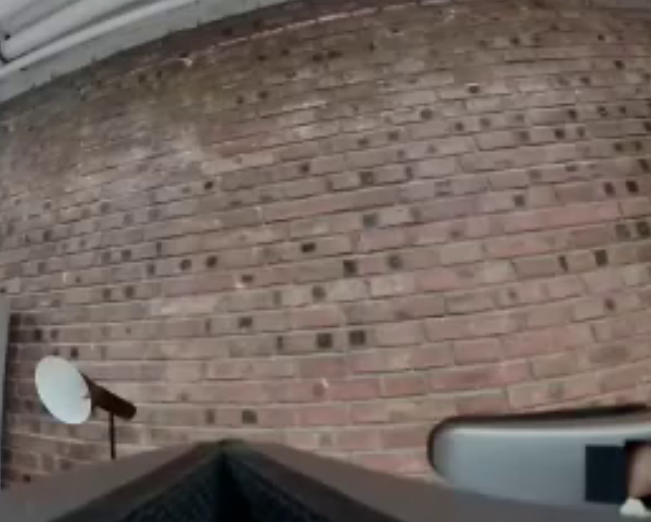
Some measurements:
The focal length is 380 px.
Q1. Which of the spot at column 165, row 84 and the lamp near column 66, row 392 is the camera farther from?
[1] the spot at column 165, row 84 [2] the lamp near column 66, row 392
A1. 1

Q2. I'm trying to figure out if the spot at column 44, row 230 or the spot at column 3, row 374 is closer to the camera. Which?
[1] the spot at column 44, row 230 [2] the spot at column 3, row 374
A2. 2

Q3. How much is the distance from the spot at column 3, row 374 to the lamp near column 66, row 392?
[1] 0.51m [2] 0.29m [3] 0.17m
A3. 1

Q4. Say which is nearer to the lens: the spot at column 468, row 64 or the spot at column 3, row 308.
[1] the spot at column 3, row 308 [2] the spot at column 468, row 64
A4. 1

